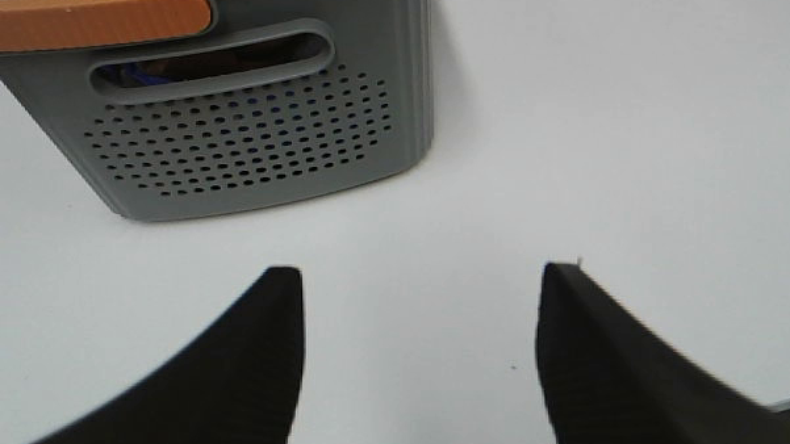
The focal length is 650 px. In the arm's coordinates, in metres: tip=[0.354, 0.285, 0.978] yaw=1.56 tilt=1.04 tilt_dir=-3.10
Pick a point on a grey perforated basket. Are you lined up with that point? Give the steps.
Grey perforated basket: pixel (263, 130)
Going straight down, the gripper lands: below the image
Offset right in the image ≈ -0.101 m
Offset up in the image ≈ 0.190 m
Image right, in the arm's axes = (cos(yaw), sin(yaw)) = (cos(1.56), sin(1.56)) = (0.011, 1.000)
Image up, in the arm's axes = (-sin(yaw), cos(yaw)) = (-1.000, 0.011)
Move = offset right * image right + offset up * image up = -0.101 * (0.011, 1.000) + 0.190 * (-1.000, 0.011) = (-0.191, -0.099) m
Target = tip + move = (0.354, 0.285) + (-0.191, -0.099) = (0.163, 0.186) m
Distance to move = sqrt((-0.191)^2 + (-0.099)^2) = 0.215 m
Lined up (within 0.02 m)? 0.215 >= 0.02, so no
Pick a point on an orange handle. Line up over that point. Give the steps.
Orange handle: pixel (97, 17)
Going straight down, the gripper lands: below the image
Offset right in the image ≈ -0.148 m
Offset up in the image ≈ 0.173 m
Image right, in the arm's axes = (cos(yaw), sin(yaw)) = (cos(1.56), sin(1.56)) = (0.011, 1.000)
Image up, in the arm's axes = (-sin(yaw), cos(yaw)) = (-1.000, 0.011)
Move = offset right * image right + offset up * image up = -0.148 * (0.011, 1.000) + 0.173 * (-1.000, 0.011) = (-0.175, -0.146) m
Target = tip + move = (0.354, 0.285) + (-0.175, -0.146) = (0.179, 0.139) m
Distance to move = sqrt((-0.175)^2 + (-0.146)^2) = 0.228 m
Lined up before the move (within 0.02 m)? 0.228 >= 0.02, so no
